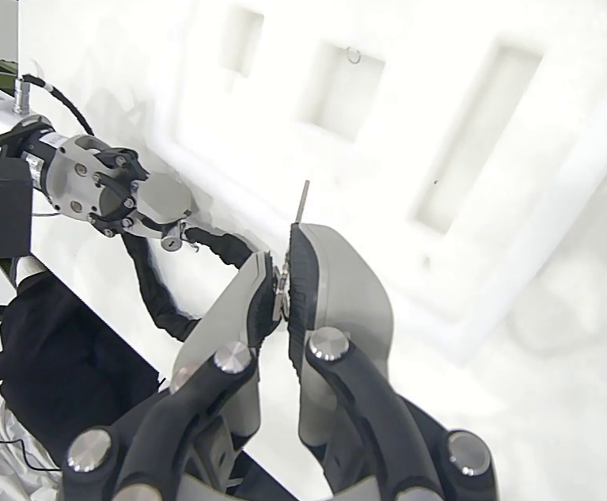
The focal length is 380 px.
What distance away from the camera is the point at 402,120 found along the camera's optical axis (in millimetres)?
211

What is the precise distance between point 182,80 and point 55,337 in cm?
50.1

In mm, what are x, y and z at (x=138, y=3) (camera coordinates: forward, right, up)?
(376, -173, 256)

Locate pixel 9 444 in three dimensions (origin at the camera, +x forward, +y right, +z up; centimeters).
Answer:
(73.4, -61.7, -40.6)

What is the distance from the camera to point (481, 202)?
0.191 m

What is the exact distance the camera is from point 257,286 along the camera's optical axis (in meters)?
0.111

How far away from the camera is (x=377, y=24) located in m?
0.210

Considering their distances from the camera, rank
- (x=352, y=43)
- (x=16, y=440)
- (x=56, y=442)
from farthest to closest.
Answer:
(x=16, y=440) > (x=56, y=442) > (x=352, y=43)

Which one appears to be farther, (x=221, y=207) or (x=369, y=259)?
(x=221, y=207)

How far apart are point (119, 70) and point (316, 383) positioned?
45.6 cm

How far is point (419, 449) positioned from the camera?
6.5 centimetres

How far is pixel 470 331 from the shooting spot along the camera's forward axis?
0.642ft

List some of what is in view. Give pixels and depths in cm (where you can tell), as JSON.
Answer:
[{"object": "key", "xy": [302, 203]}, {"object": "white foam tray", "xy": [525, 157], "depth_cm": 17.7}]

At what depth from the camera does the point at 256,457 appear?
386 millimetres

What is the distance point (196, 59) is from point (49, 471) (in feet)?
2.808

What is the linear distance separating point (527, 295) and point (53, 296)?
726 millimetres

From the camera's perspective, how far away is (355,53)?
0.727ft

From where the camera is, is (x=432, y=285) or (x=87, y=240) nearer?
(x=432, y=285)
